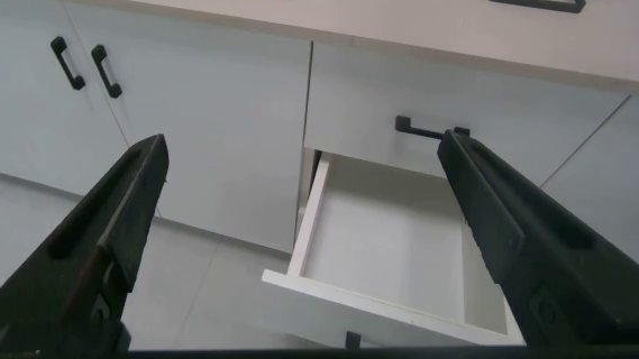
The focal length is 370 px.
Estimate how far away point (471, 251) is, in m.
0.662
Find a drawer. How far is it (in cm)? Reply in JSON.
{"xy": [532, 117], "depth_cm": 45.3}
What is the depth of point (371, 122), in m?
0.535
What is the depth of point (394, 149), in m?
0.565
